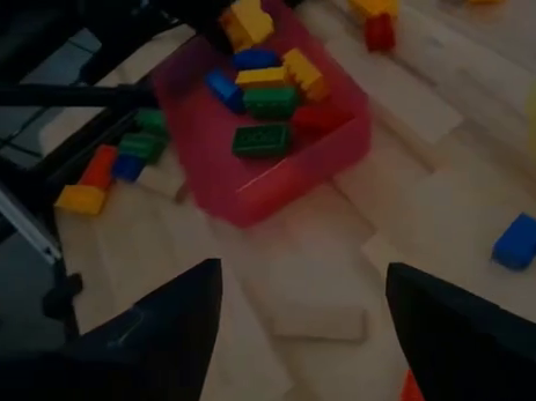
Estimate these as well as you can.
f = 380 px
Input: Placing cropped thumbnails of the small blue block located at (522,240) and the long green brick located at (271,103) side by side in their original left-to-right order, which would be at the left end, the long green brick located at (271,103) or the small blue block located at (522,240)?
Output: the long green brick
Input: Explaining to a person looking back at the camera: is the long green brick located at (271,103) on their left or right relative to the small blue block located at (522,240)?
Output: right
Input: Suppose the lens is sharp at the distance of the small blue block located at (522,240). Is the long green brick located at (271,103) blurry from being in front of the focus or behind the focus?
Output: behind the focus
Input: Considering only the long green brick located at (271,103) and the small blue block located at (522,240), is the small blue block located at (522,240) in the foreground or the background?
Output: the foreground
